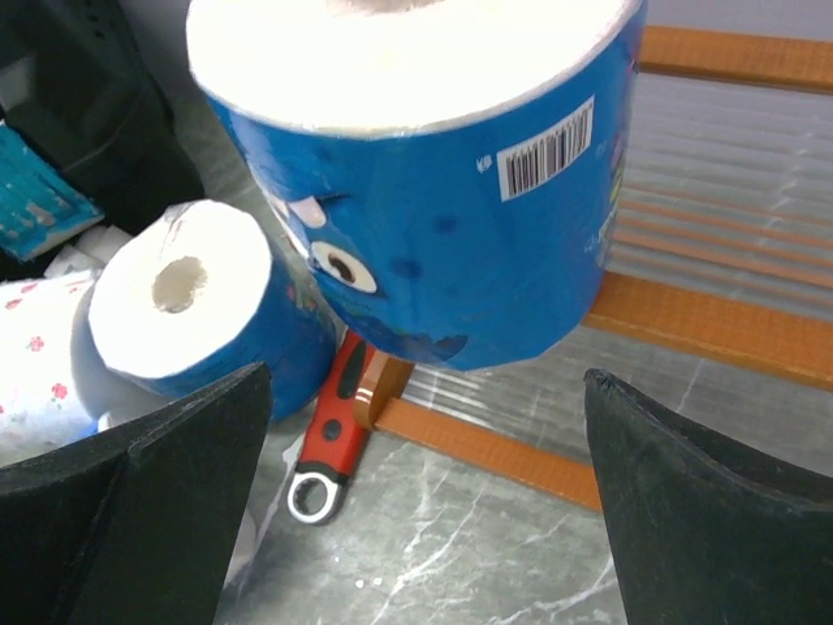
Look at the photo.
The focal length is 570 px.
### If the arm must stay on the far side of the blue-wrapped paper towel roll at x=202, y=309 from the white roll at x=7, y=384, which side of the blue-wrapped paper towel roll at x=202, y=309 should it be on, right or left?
right

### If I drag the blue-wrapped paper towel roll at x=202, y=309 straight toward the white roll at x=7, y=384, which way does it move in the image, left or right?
left

